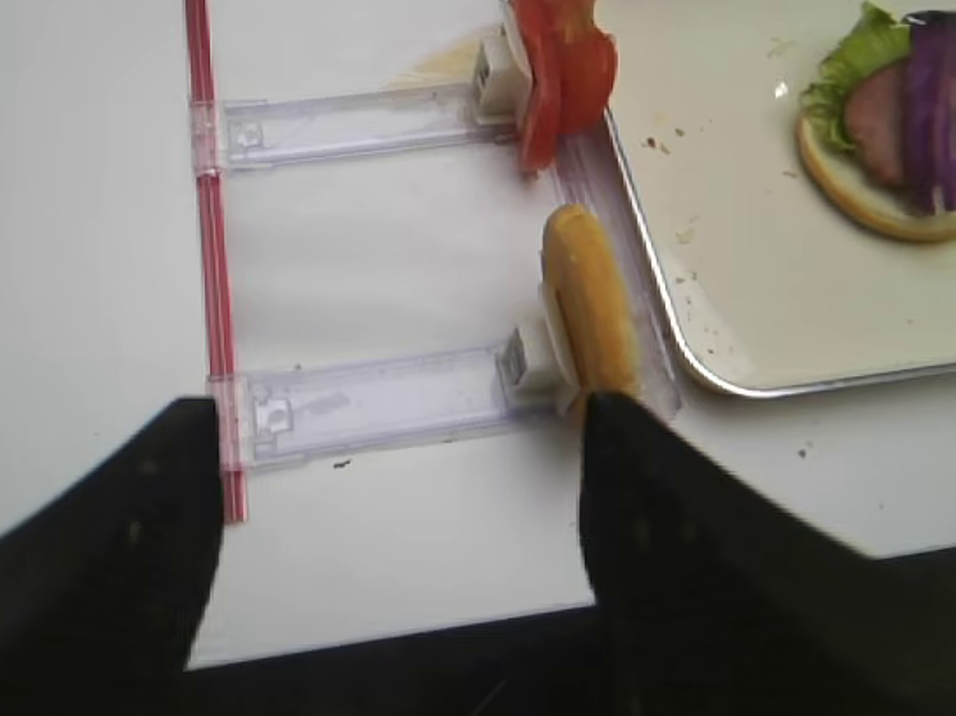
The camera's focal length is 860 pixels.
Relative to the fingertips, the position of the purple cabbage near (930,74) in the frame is higher.
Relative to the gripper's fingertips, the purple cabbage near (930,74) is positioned 9.1 inches to the right, 0.3 inches up and 10.7 inches forward.
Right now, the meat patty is 13.7 inches from the gripper tips.
